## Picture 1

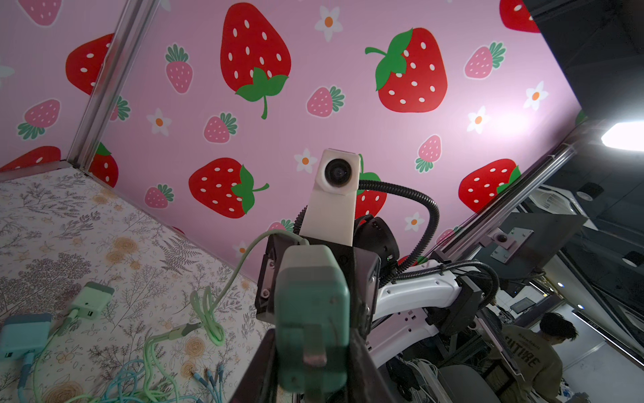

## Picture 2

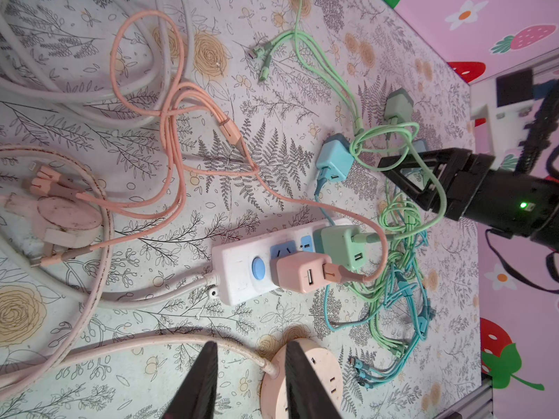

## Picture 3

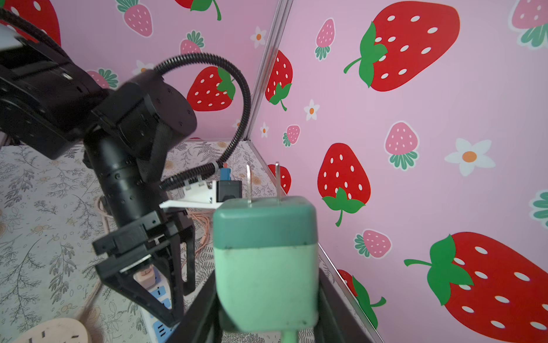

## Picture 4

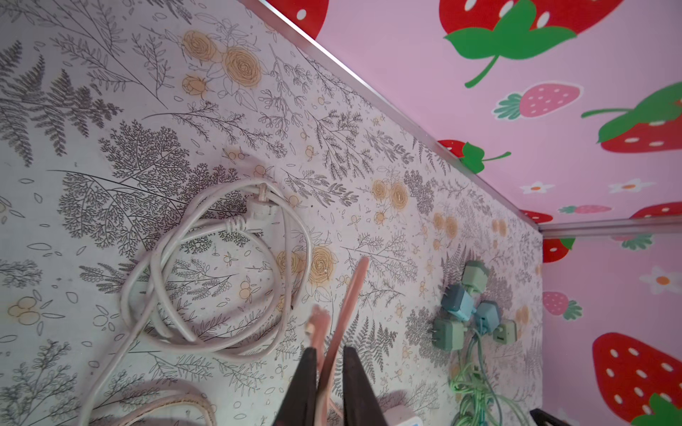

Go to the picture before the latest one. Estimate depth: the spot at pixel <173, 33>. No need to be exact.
22 inches
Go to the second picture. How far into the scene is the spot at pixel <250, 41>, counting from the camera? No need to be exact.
11 inches
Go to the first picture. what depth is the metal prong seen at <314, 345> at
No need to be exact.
3 inches
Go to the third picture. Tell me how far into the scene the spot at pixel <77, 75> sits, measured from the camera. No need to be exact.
7 inches
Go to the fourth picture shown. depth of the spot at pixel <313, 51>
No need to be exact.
12 inches
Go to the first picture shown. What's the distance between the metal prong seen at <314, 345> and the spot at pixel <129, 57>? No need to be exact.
29 inches
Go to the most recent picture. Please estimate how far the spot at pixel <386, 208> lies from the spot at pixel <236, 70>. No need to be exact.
10 inches
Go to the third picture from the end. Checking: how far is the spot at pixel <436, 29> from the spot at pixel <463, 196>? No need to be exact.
19 inches
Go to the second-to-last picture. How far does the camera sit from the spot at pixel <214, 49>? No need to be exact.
25 inches
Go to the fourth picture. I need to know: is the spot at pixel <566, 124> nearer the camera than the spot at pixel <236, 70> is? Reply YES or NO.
NO
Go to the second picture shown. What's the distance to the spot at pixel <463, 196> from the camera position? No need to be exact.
10 inches
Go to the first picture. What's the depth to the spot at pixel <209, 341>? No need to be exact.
19 inches
